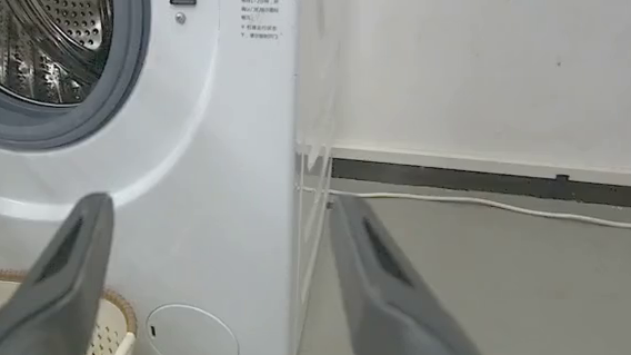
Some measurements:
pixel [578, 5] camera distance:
90 centimetres.
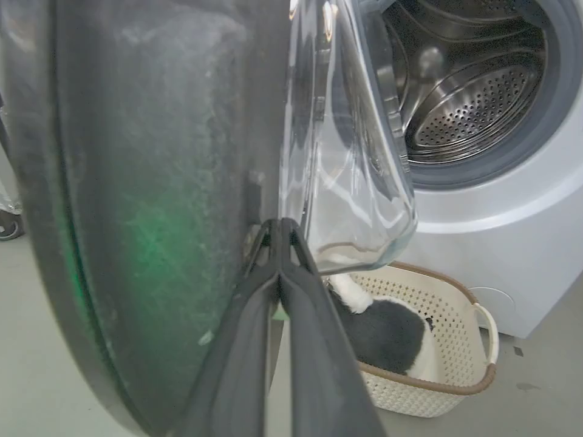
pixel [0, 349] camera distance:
58 centimetres.
